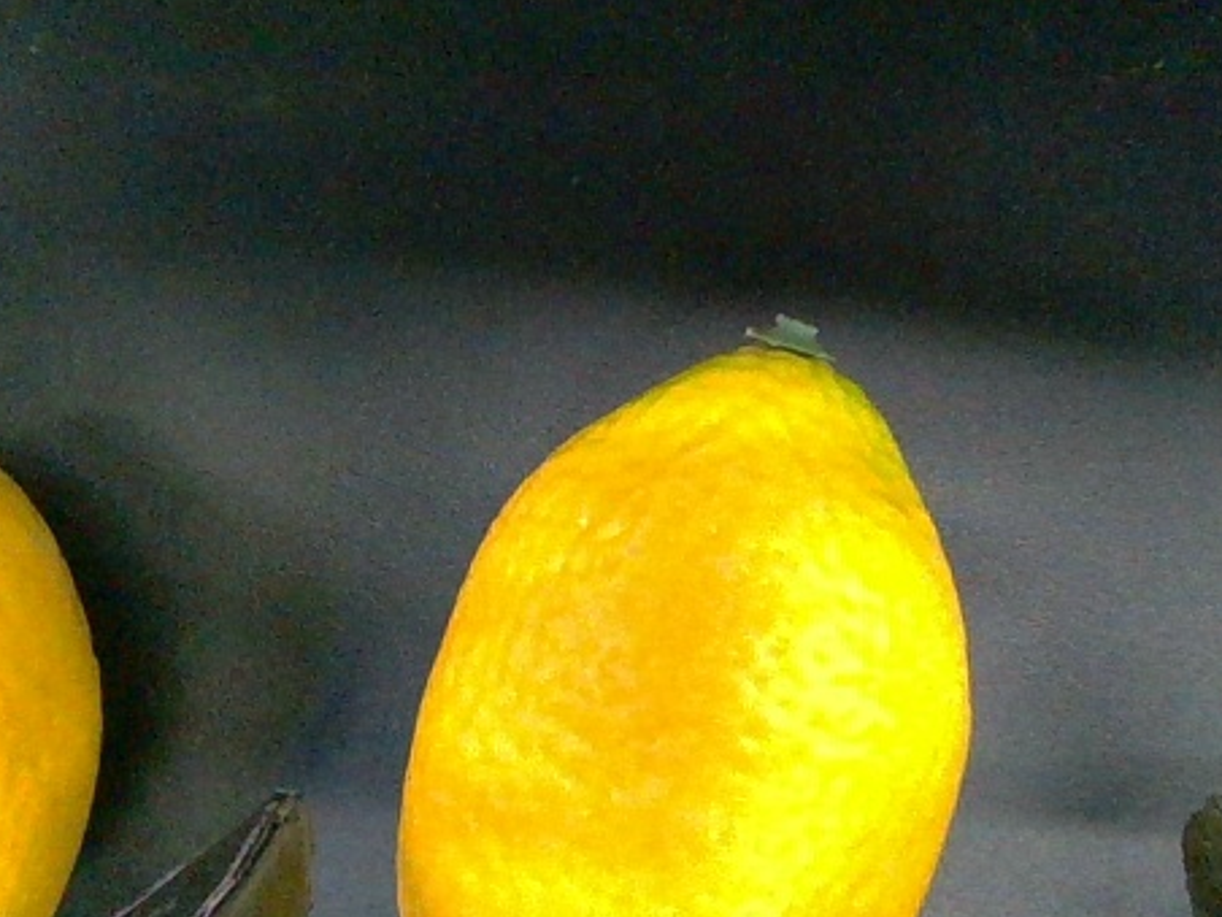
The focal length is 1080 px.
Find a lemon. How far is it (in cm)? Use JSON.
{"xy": [685, 747], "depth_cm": 9.3}
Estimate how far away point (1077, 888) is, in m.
0.142
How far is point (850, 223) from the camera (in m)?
0.137
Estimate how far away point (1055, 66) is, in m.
0.134
